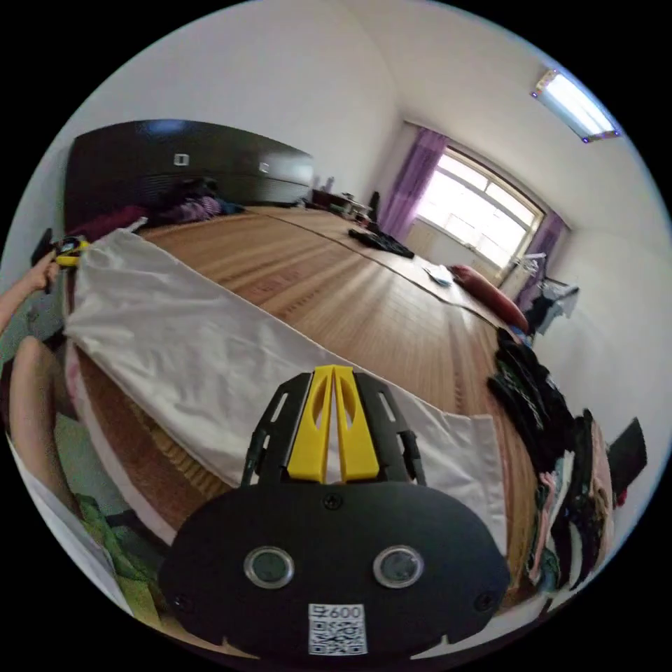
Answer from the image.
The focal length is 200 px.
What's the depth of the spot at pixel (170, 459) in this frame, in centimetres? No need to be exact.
19
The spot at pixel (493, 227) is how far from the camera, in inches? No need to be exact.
126
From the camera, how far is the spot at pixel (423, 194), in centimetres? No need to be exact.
350
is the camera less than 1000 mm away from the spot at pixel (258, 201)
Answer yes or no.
No
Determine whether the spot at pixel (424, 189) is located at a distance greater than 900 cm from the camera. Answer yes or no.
No
